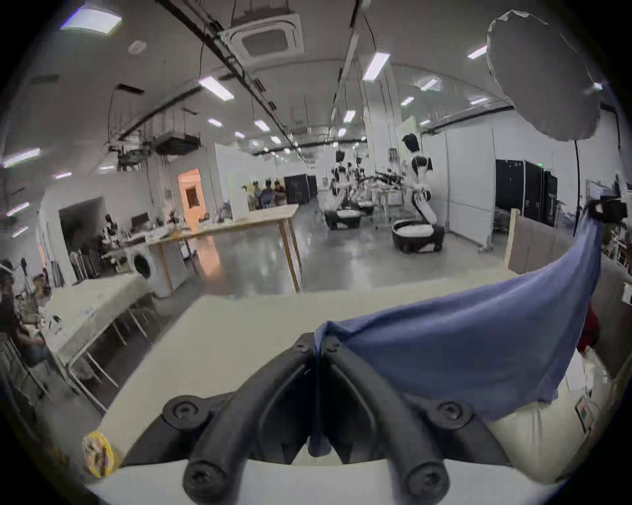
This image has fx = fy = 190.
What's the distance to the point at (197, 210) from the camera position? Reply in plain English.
The image puts the point at (197, 210) at a depth of 6.29 metres.
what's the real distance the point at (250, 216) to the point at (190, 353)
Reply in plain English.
The point at (250, 216) and the point at (190, 353) sit about 1.51 metres from each other.
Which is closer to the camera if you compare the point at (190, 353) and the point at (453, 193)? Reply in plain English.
In this photo, of the point at (190, 353) and the point at (453, 193), the one closer to the camera is the point at (190, 353).
